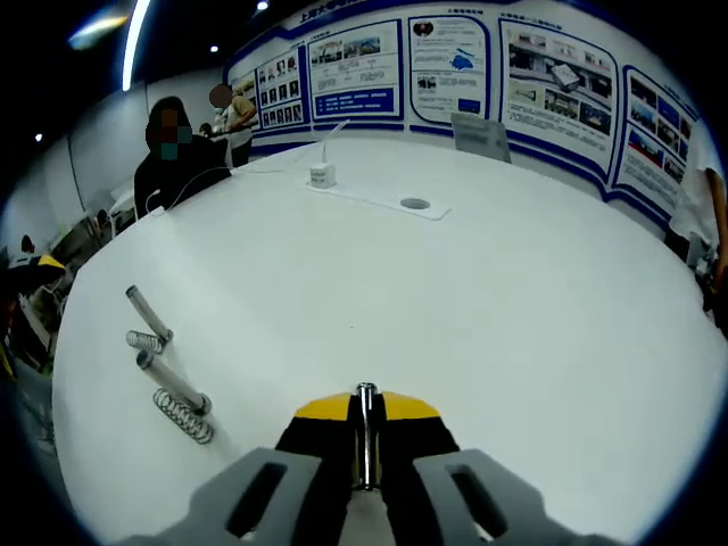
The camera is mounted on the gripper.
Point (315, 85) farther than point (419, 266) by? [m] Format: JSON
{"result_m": 1.763}
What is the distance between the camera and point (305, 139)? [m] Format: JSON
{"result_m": 2.581}
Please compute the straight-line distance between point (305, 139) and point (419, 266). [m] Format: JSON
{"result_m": 3.086}
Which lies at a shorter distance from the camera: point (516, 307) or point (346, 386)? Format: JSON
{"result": "point (346, 386)"}
